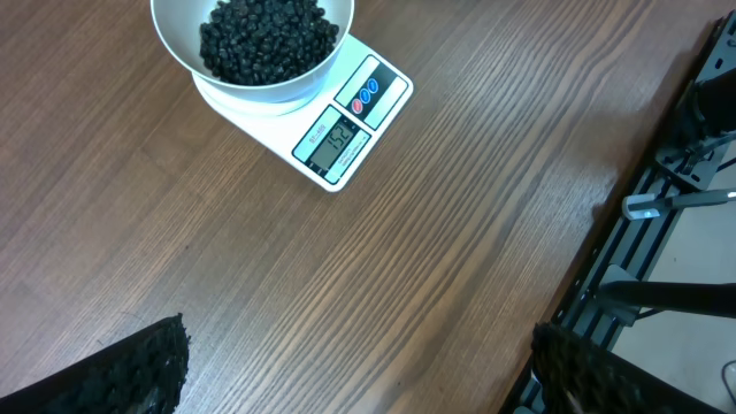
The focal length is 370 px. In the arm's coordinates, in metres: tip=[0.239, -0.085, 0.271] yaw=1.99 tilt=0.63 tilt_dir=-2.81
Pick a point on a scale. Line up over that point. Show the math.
Scale: at (328, 128)
Going straight down, the gripper lands at: (350, 288)
Error right in the picture ~ -0.026 m
Error up in the picture ~ 0.161 m
Picture right, in the arm's axes = (cos(yaw), sin(yaw)) = (cos(1.99), sin(1.99)) = (-0.407, 0.913)
Picture up, in the arm's axes = (-sin(yaw), cos(yaw)) = (-0.913, -0.407)
Move = error right * picture right + error up * picture up = -0.026 * (-0.407, 0.913) + 0.161 * (-0.913, -0.407) = (-0.136, -0.089) m
New position = tip + move = (0.239, -0.085) + (-0.136, -0.089) = (0.103, -0.174) m
Length of the move = sqrt((-0.136)**2 + (-0.089)**2) = 0.163 m
Lined up already (within 0.02 m)? 0.163 >= 0.02, so no
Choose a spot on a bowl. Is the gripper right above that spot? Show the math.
Bowl: at (185, 18)
Going straight down, the gripper lands at: (350, 288)
Error right in the picture ~ -0.156 m
Error up in the picture ~ 0.244 m
Picture right, in the arm's axes = (cos(yaw), sin(yaw)) = (cos(1.99), sin(1.99)) = (-0.407, 0.913)
Picture up, in the arm's axes = (-sin(yaw), cos(yaw)) = (-0.913, -0.407)
Move = error right * picture right + error up * picture up = -0.156 * (-0.407, 0.913) + 0.244 * (-0.913, -0.407) = (-0.159, -0.242) m
New position = tip + move = (0.239, -0.085) + (-0.159, -0.242) = (0.080, -0.327) m
Length of the move = sqrt((-0.159)**2 + (-0.242)**2) = 0.290 m
Lined up (within 0.02 m)? 0.290 >= 0.02, so no
